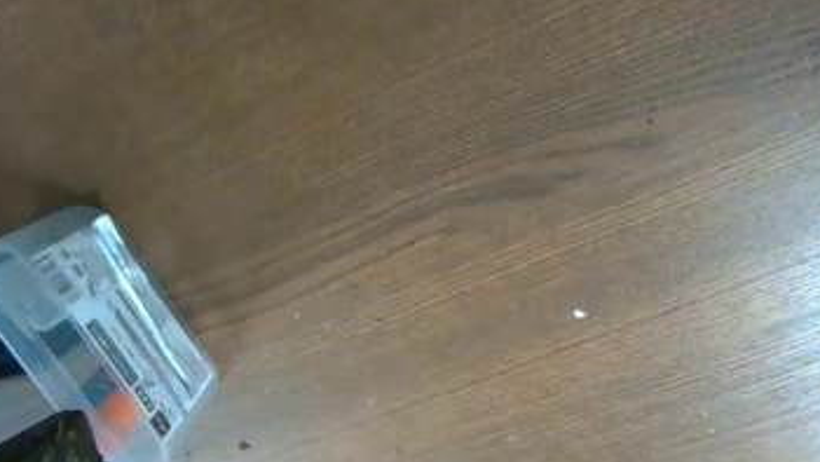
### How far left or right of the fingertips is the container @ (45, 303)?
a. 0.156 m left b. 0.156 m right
a

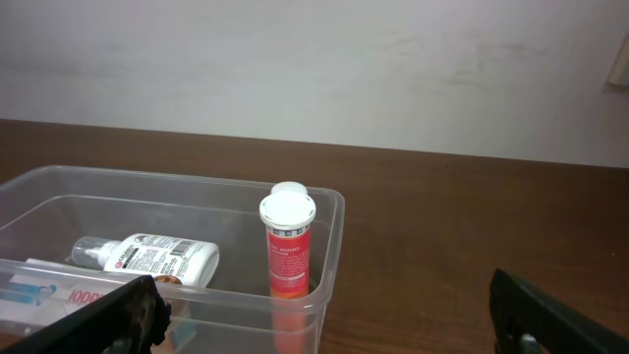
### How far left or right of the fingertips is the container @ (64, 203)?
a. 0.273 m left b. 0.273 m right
a

